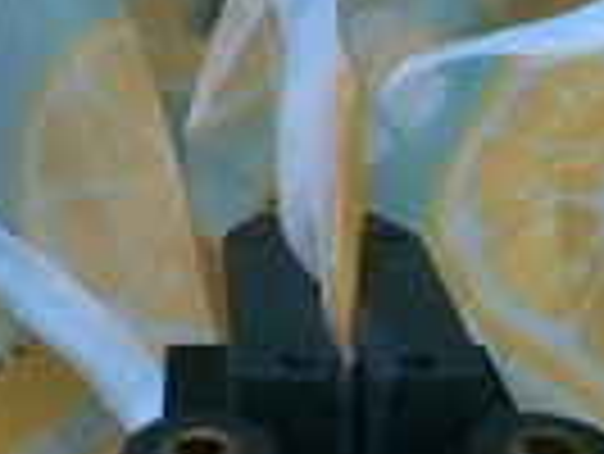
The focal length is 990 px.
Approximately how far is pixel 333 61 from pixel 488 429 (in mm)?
47

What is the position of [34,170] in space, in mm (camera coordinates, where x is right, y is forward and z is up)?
(-32, 113, 7)

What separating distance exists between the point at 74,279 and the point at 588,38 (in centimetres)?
6.8

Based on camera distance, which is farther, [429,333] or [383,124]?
[383,124]

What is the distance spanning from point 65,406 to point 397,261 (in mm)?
61

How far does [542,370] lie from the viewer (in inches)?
4.76

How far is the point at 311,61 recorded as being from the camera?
0.353 ft

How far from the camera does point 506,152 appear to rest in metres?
0.124

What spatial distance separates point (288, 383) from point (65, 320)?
40mm

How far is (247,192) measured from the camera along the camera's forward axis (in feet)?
0.412

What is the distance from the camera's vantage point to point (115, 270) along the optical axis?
0.110 meters

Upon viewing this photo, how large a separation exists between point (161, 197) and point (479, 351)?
4.2cm

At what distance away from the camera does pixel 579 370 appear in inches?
4.80

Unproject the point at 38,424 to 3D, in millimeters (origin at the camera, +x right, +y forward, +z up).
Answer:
(-38, 137, -28)

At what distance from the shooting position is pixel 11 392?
0.139 metres

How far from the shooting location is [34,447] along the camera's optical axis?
136 mm

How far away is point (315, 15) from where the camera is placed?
0.109 m

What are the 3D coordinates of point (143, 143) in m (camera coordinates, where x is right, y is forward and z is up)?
(-0.018, 0.110, 0.009)
